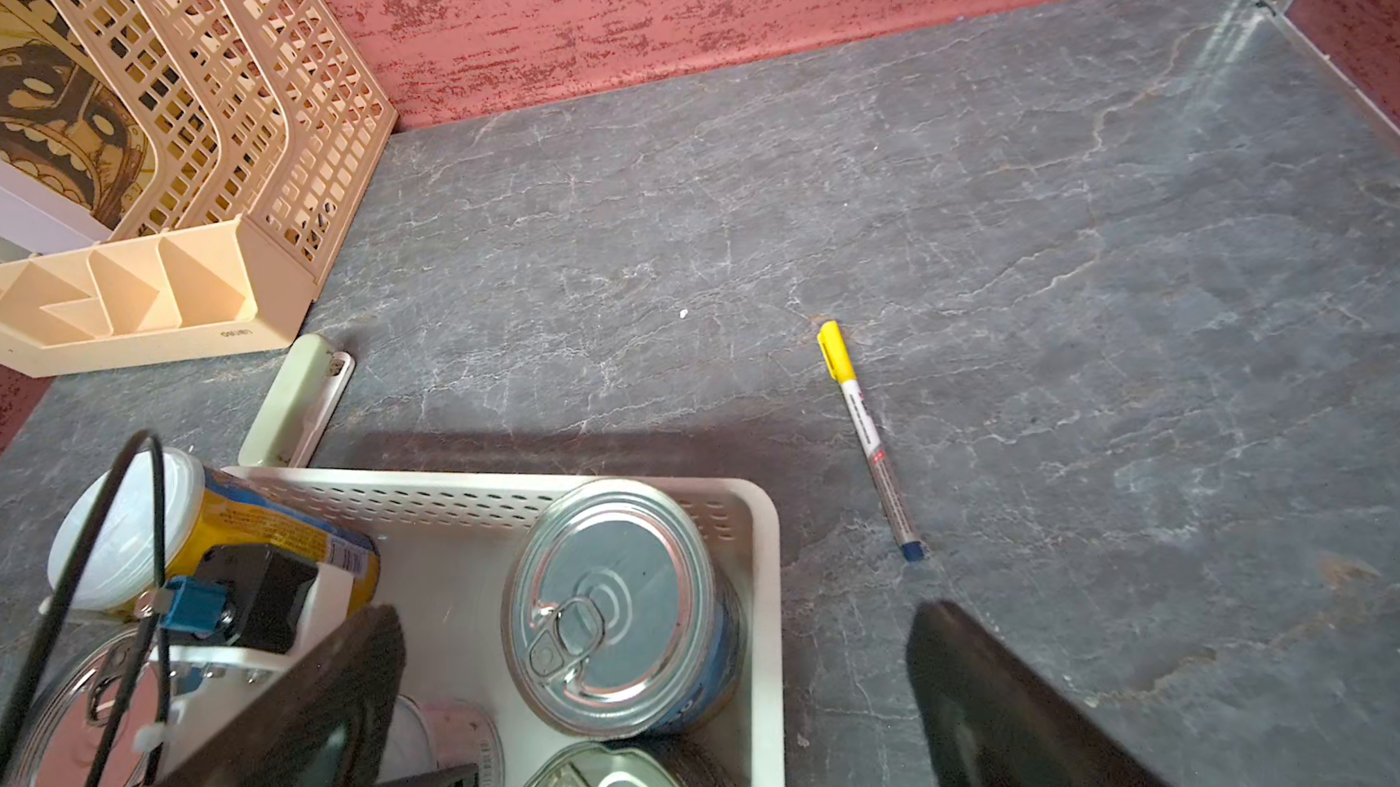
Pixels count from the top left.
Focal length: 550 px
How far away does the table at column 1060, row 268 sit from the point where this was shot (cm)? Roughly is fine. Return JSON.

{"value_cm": 36}

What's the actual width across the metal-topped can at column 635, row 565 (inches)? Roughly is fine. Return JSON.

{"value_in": 3}

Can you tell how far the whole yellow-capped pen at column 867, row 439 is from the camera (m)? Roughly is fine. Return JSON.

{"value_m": 0.32}

